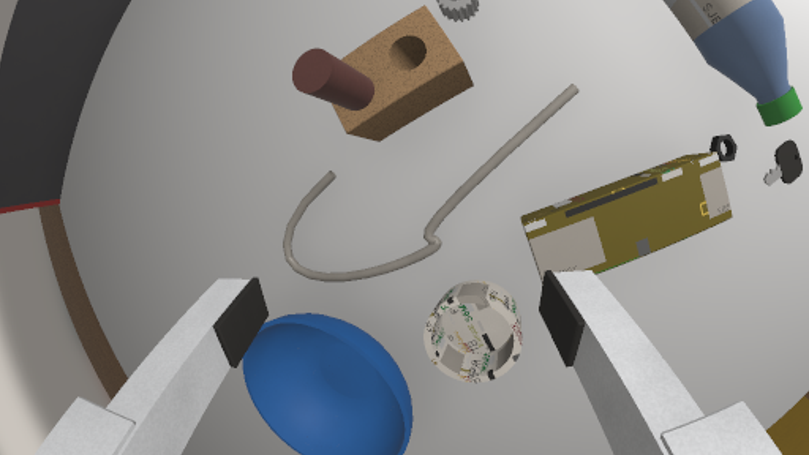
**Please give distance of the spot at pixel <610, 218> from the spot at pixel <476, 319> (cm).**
approx. 10 centimeters

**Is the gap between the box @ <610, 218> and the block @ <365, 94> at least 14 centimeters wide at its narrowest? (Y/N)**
N

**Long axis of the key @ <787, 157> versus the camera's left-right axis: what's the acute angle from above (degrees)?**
approx. 31°

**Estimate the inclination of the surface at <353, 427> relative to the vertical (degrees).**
approx. 42°

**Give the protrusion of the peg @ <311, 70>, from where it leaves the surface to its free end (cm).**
approx. 4 centimeters

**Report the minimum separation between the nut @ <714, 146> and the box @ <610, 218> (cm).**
approx. 2 centimeters

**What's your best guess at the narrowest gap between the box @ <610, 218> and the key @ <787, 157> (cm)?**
approx. 6 centimeters

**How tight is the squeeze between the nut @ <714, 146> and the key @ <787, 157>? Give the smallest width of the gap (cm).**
approx. 4 centimeters

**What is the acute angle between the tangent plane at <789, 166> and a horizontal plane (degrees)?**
approx. 0°

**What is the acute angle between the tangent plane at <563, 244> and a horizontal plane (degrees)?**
approx. 0°

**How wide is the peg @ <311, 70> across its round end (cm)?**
approx. 2 centimeters

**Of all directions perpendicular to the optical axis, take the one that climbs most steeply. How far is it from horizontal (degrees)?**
approx. 20°

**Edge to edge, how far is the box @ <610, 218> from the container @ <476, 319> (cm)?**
approx. 2 centimeters

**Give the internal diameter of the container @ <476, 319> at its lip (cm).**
approx. 5 centimeters

